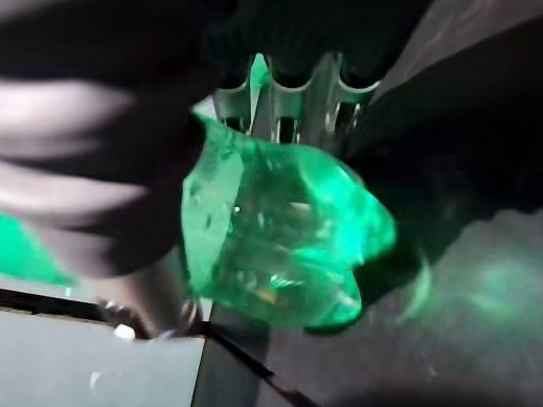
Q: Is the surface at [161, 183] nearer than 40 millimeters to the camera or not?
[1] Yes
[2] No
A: 2
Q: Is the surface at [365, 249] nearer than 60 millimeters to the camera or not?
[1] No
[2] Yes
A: 1
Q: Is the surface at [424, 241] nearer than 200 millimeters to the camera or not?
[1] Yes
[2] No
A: 1
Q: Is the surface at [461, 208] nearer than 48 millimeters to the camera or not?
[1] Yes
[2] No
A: 2
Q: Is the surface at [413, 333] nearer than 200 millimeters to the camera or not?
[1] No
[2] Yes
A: 2
